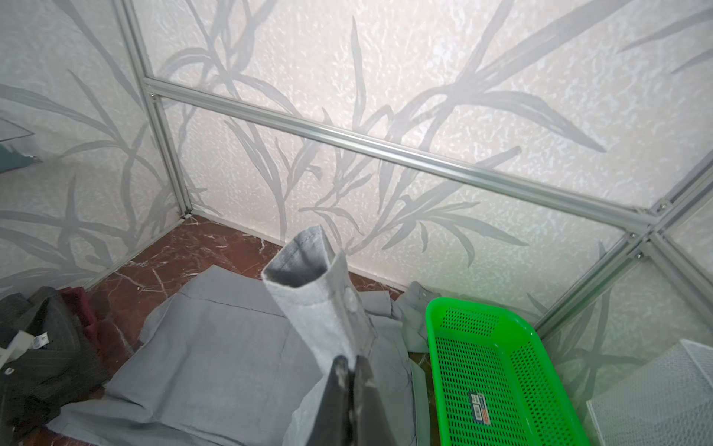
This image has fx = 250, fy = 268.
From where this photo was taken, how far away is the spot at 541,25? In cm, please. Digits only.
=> 39.9
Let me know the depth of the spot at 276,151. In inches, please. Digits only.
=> 27.3
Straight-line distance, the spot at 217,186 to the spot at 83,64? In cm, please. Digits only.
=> 38.7
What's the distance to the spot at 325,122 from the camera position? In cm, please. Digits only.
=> 60.4
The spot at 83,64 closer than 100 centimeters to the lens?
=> yes
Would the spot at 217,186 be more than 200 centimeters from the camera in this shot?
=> no
